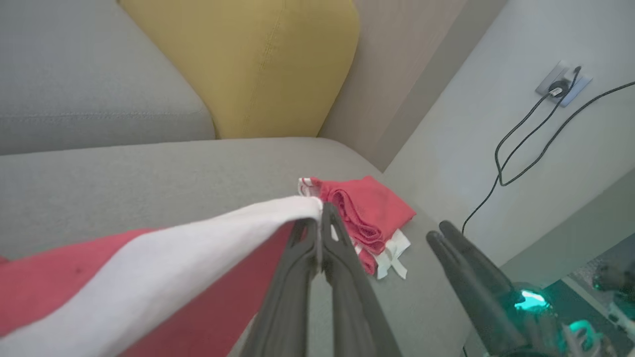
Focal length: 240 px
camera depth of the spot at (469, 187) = 79.1 cm
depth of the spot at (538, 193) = 67.0 cm
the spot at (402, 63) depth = 61.9 cm
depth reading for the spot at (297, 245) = 8.0 cm
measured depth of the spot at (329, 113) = 78.9 cm
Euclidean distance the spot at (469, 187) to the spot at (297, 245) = 87.3 cm
